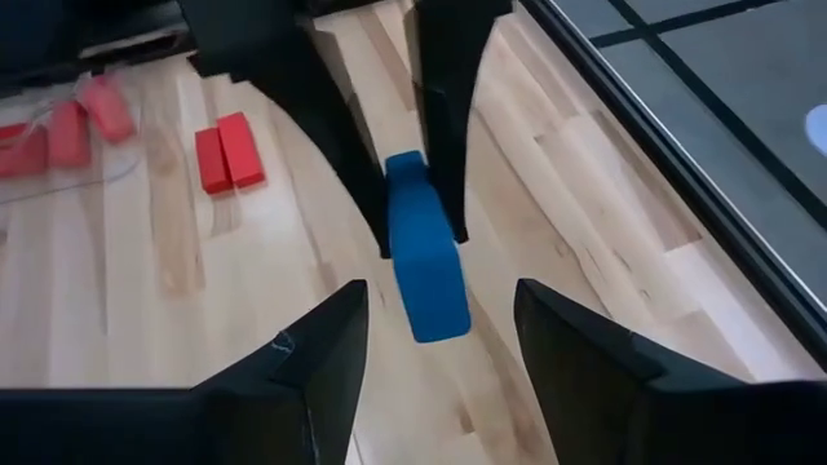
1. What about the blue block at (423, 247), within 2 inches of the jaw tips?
yes
